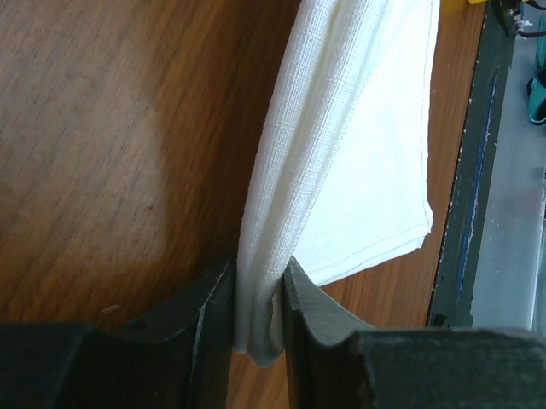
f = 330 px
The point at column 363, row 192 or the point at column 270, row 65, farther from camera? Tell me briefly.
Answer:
Farther: the point at column 363, row 192
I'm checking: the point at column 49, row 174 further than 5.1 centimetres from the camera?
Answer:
yes
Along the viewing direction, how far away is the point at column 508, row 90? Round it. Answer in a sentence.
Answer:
The depth is 50 centimetres.
